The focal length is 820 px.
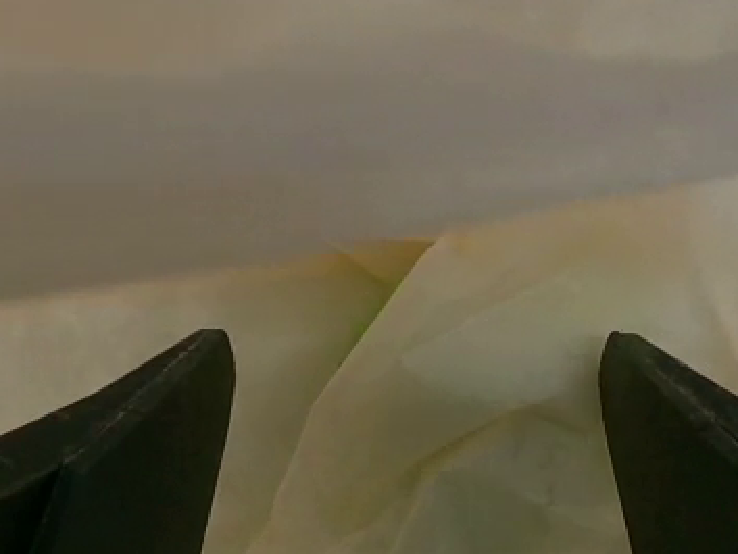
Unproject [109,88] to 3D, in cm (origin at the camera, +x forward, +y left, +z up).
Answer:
(19.3, 6.0, 4.4)

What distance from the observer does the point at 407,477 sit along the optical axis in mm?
163

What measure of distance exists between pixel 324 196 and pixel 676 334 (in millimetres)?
91

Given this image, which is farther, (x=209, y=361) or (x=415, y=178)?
(x=415, y=178)

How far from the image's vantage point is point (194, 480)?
0.129m

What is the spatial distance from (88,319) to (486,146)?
11.0 cm

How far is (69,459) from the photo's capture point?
89mm

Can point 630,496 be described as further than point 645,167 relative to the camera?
No

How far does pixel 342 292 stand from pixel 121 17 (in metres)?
0.083

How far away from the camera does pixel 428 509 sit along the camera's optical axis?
0.161 metres

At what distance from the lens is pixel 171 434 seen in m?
0.118

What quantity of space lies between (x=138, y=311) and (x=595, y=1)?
0.151 m

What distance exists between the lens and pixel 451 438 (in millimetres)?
162

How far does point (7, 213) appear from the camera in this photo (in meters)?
0.187

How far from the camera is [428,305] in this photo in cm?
16.6

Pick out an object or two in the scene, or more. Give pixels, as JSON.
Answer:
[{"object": "film", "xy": [380, 9]}]

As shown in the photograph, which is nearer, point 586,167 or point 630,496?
point 630,496

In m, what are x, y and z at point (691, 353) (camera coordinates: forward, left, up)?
(0.179, -0.071, -0.017)
